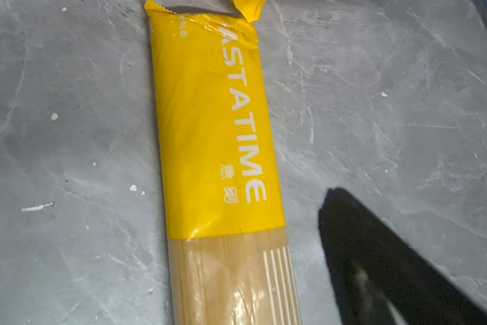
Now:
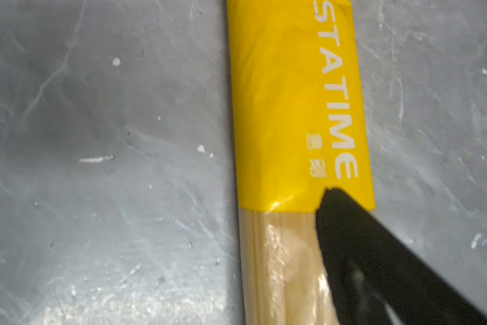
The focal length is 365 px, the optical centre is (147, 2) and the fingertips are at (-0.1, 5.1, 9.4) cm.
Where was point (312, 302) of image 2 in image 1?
[229, 317]
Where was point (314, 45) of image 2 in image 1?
[224, 86]
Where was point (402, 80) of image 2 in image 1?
[311, 108]
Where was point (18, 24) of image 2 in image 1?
out of view
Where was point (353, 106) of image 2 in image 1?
[260, 137]
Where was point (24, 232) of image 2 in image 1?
out of view
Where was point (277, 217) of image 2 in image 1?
[198, 243]
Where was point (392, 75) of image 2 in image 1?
[302, 105]
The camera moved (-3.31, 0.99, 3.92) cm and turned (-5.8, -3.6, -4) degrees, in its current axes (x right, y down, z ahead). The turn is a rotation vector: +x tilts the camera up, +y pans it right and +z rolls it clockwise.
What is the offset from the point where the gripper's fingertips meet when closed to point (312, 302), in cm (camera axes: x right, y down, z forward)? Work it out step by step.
In image 1: (229, 317)
Lens distortion: small
With the camera's turn undone = (229, 317) rotated by (5.8, 3.6, 4) degrees = (226, 266)
Parallax in x = 226 − 312 = -86 px
Pixels from centre = 226 − 147 = 79 px
Depth = (focal length × move right − pixels from centre × move ahead) / parallax = (365 × (-3.31) − 79 × 3.92) / (-86) = (-1208.15 − 309.68) / (-86) = -1517.83 / (-86) = 17.6 cm
Right of the camera ≈ 8.1 cm
Down from the camera ≈ 13.5 cm
From the fingertips = (right, down, depth) − fingertips = (8.1, 13.5, 17.6) − (-0.1, 5.1, 9.4) = (8.2, 8.4, 8.2) cm
Between the fingers? no
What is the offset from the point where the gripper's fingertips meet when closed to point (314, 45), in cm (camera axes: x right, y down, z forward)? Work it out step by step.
In image 1: (224, 86)
Lens distortion: small
With the camera's turn undone = (224, 86) rotated by (5.8, 3.6, 4) degrees = (242, 55)
Parallax in x = 242 − 314 = -72 px
Pixels from centre = 242 − 147 = 95 px
Depth = (focal length × move right − pixels from centre × move ahead) / parallax = (365 × (-3.31) − 95 × 3.92) / (-72) = (-1208.15 − 372.4) / (-72) = -1580.55 / (-72) = 22.0 cm
Right of the camera ≈ 10.1 cm
Down from the camera ≈ 2.4 cm
From the fingertips = (right, down, depth) − fingertips = (10.1, 2.4, 22.0) − (-0.1, 5.1, 9.4) = (10.2, -2.7, 12.6) cm
Between the fingers? no
